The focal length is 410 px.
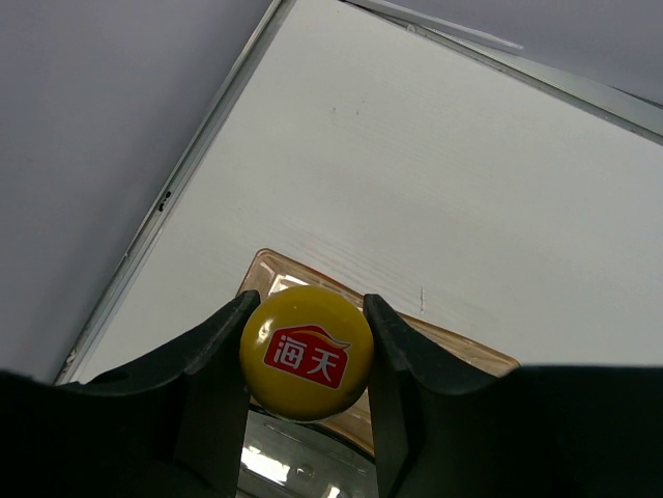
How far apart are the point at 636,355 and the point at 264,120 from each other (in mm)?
324

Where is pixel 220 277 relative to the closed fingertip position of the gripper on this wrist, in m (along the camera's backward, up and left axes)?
(-0.149, 0.001, 0.073)

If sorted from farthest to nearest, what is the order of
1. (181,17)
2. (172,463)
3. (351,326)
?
(181,17), (351,326), (172,463)

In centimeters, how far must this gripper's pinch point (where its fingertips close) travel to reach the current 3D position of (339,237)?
15.6

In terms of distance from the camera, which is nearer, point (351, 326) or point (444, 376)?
point (444, 376)

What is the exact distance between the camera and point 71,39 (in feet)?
0.692

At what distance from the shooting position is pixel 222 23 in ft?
1.064

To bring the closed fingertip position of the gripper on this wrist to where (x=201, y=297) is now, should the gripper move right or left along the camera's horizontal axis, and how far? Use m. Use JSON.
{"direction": "left", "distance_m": 0.087}

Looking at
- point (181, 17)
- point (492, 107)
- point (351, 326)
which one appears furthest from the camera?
point (492, 107)

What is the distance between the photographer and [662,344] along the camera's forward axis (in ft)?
0.935

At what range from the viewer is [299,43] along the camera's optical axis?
1.089 feet

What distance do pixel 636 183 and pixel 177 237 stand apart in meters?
0.352

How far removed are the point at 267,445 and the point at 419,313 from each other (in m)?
0.139

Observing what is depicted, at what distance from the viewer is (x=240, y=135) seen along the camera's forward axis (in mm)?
318

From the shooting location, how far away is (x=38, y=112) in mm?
213

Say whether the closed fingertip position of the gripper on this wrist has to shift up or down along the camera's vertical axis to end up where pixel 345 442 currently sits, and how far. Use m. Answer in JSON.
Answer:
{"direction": "down", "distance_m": 0.091}

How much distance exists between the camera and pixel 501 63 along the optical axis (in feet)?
1.110

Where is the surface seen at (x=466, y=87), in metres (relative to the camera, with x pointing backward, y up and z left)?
(-0.323, 0.135, -0.112)

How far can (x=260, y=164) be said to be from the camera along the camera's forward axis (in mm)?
313

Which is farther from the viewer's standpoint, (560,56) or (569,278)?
(560,56)

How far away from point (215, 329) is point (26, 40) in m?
0.186

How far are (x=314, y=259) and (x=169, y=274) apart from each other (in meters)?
0.108

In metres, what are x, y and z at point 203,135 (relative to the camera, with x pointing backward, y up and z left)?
(-0.334, 0.099, 0.102)

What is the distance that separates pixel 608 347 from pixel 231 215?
0.290 m

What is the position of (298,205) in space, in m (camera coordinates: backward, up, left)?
(-0.307, 0.038, 0.022)

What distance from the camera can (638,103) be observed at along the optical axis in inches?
13.08
